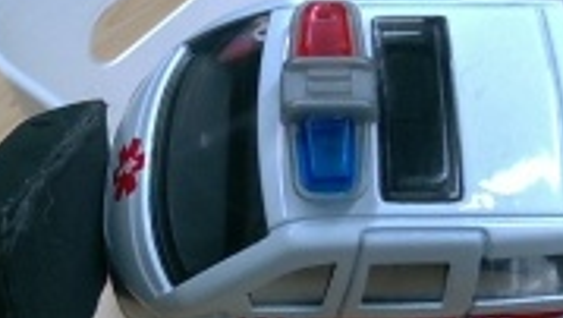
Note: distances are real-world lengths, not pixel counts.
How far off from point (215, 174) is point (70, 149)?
0.064 ft

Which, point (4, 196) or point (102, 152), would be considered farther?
point (102, 152)

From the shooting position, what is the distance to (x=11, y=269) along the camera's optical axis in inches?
2.89

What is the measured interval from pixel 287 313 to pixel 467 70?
40 millimetres

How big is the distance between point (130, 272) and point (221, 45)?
0.034m

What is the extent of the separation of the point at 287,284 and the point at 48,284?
29 millimetres

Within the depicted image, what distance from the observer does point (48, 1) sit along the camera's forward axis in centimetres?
21.9

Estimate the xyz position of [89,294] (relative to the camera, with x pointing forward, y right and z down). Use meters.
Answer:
(0.095, -0.027, 0.019)

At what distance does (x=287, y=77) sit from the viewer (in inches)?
3.27

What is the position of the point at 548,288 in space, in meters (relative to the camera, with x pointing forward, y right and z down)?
(0.087, 0.035, 0.017)

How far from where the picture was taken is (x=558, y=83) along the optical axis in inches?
3.54

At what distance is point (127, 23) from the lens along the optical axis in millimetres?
406

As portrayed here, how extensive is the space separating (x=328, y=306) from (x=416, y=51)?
36 millimetres

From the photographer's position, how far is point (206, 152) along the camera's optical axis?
92mm

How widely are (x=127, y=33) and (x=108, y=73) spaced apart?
5.98 inches

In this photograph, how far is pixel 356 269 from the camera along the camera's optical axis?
83 mm

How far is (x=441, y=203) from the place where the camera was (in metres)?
0.082

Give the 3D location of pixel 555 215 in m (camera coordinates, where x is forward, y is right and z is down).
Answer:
(0.082, 0.033, 0.007)

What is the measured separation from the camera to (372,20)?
0.093m
